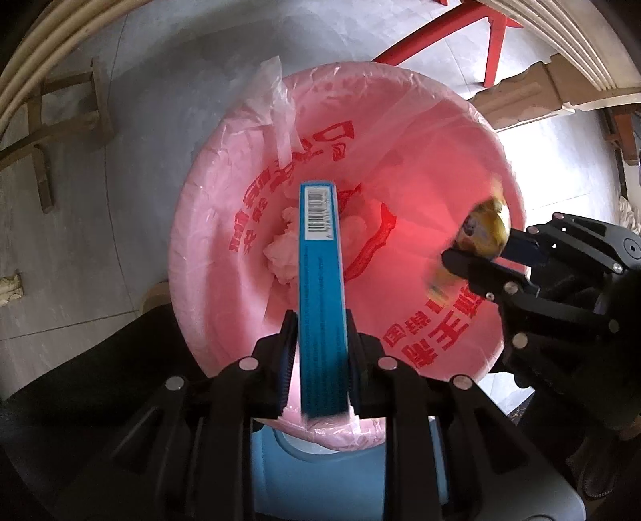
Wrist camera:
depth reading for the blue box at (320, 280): 9 cm
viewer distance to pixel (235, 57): 32 cm
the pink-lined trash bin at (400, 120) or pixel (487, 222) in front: pixel (487, 222)
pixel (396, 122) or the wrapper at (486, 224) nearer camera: the wrapper at (486, 224)
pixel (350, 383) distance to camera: 8 cm
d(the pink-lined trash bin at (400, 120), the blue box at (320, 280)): 14 cm
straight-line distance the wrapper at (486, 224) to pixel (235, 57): 47 cm
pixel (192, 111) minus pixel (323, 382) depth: 25 cm
